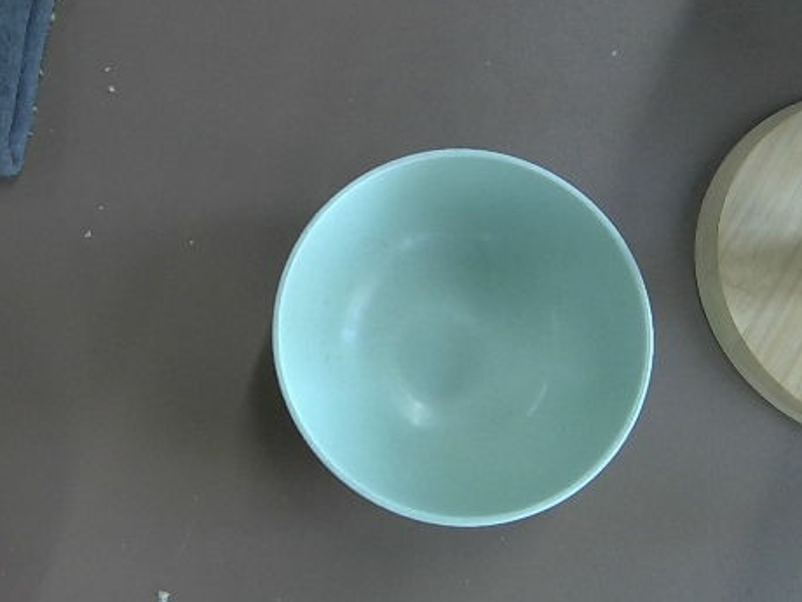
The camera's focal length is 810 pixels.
From the lens, the green bowl is about 33.5 cm away.
In reality, the green bowl is 13.4 cm wide.
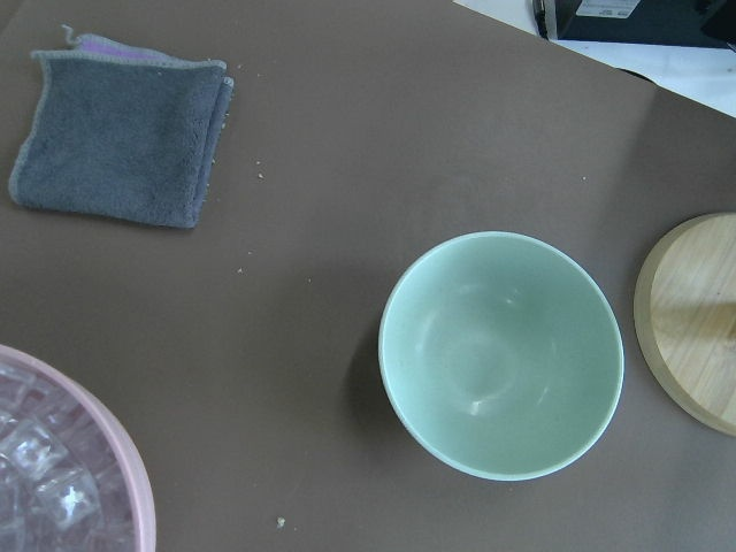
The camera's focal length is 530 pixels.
From the lens, the green bowl is about 33.7 cm away.
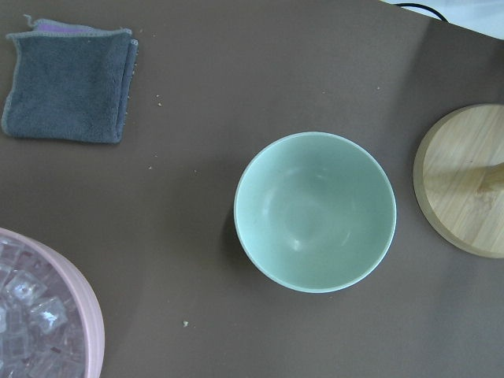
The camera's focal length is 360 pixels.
From the lens, the green bowl is about 35.2 cm away.
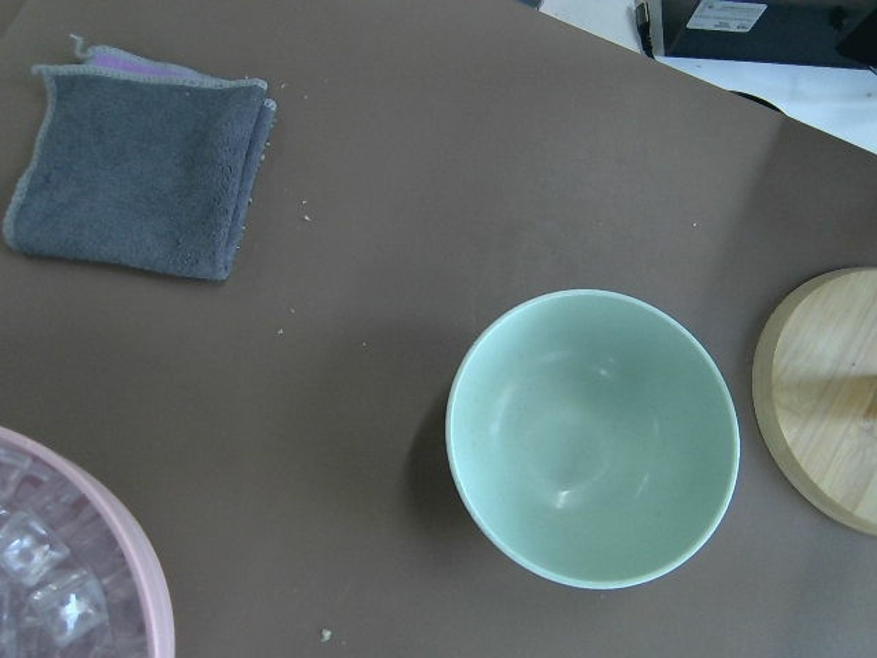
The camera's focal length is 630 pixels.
From the lens, the green bowl is about 33.6 cm away.
